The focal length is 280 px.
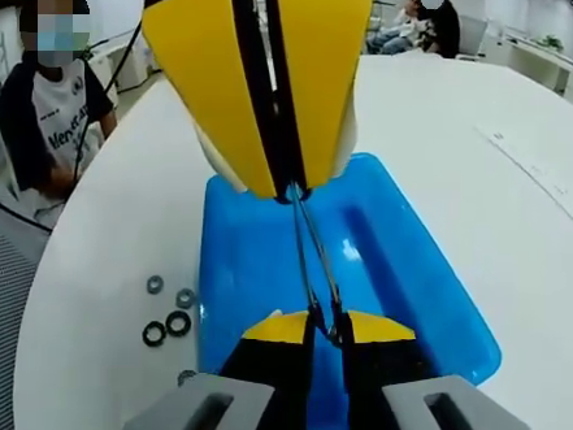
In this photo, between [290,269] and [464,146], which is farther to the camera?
[464,146]

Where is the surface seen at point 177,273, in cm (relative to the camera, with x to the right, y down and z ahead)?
(-8.4, 4.5, 19.5)

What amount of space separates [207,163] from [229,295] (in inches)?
7.14

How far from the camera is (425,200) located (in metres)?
0.224

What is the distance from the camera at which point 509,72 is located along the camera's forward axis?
0.609 metres

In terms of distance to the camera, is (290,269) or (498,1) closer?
(290,269)

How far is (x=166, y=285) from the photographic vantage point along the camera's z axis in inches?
7.40

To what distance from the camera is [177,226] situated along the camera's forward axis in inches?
9.08

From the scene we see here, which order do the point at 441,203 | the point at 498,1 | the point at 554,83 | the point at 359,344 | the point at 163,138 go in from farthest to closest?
the point at 498,1, the point at 554,83, the point at 163,138, the point at 441,203, the point at 359,344

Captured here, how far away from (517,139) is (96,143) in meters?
1.087

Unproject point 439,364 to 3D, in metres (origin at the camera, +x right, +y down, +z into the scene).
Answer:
(0.079, 0.085, 0.117)

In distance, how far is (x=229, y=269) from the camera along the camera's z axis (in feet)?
0.590

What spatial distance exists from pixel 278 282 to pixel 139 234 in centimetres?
14.0

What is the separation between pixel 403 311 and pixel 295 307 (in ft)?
0.220

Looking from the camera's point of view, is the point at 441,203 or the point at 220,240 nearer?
the point at 220,240

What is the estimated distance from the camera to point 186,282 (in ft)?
0.621

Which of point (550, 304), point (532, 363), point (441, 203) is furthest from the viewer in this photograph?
point (441, 203)

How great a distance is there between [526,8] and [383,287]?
5.852 meters

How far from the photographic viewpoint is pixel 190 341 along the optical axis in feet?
0.514

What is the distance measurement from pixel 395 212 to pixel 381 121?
8.93 inches

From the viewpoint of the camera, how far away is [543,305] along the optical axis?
0.128 meters

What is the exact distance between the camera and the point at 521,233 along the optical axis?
0.586ft

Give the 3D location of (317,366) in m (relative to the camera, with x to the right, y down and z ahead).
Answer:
(0.014, 0.085, 0.137)
